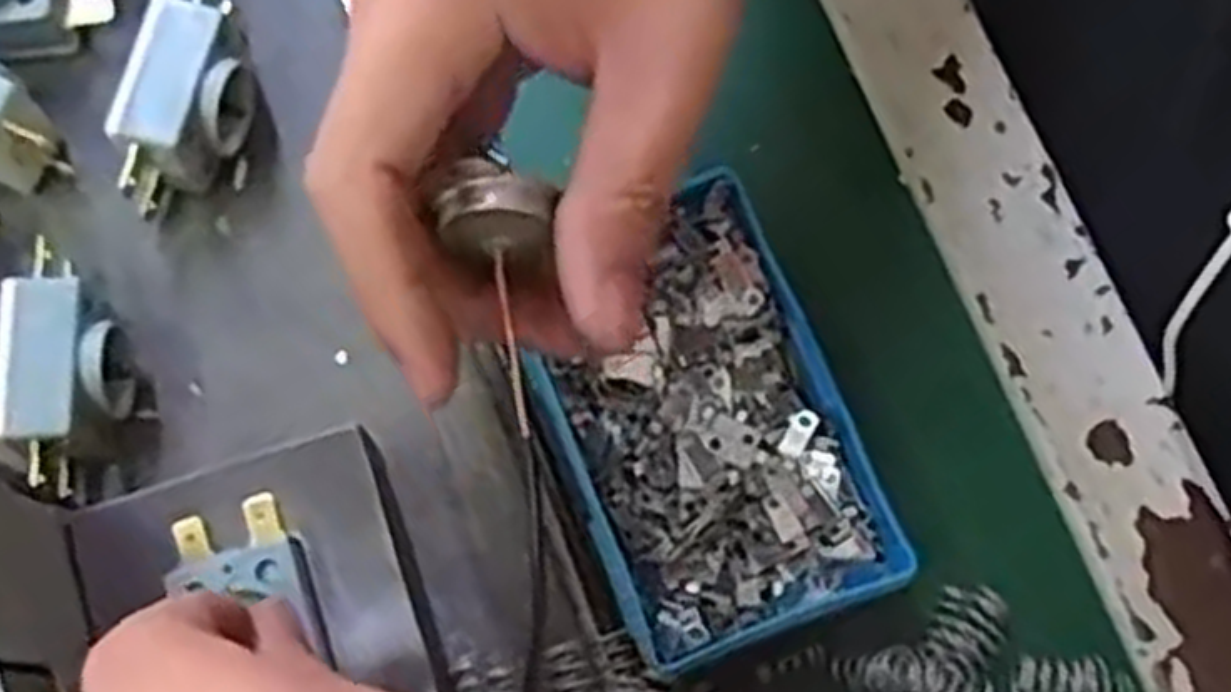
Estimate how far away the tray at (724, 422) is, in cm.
32.3
